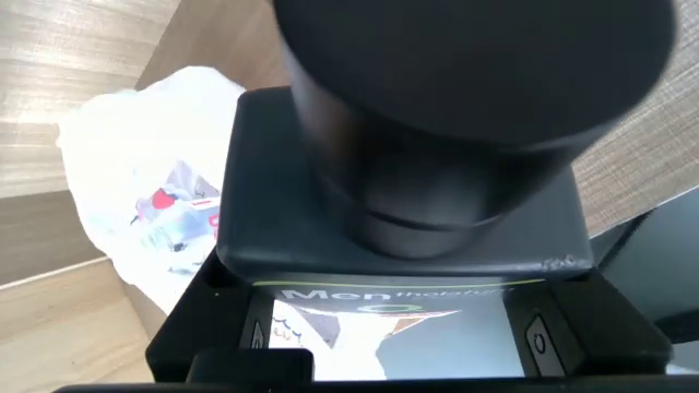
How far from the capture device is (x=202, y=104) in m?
0.319

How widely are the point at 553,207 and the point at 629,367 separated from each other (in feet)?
0.106

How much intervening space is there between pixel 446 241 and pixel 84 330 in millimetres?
659

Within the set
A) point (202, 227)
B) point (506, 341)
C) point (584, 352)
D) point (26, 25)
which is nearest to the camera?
point (584, 352)

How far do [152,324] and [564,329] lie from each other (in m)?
0.650

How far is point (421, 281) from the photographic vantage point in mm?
75

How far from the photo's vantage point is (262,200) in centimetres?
7.3

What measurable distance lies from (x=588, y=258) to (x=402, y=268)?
39 millimetres

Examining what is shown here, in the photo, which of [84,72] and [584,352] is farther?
[84,72]

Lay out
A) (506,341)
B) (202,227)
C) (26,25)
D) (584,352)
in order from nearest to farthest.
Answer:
(584,352)
(202,227)
(26,25)
(506,341)

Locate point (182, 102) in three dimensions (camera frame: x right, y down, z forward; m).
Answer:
(-0.146, -0.083, 0.315)

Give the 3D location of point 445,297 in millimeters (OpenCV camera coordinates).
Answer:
(25, 26, 92)

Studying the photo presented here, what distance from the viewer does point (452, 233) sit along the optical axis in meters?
0.058

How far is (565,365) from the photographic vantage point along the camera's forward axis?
0.073 meters

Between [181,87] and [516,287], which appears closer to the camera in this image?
[516,287]

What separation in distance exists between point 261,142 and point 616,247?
910 millimetres

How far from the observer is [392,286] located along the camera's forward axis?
0.262 ft

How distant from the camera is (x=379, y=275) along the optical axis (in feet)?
0.236

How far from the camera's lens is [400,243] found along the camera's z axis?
6.3 centimetres

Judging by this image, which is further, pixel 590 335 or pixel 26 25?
pixel 26 25

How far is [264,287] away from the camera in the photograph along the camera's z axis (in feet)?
0.274

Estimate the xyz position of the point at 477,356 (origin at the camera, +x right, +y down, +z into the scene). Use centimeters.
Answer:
(33.7, 41.7, 91.3)
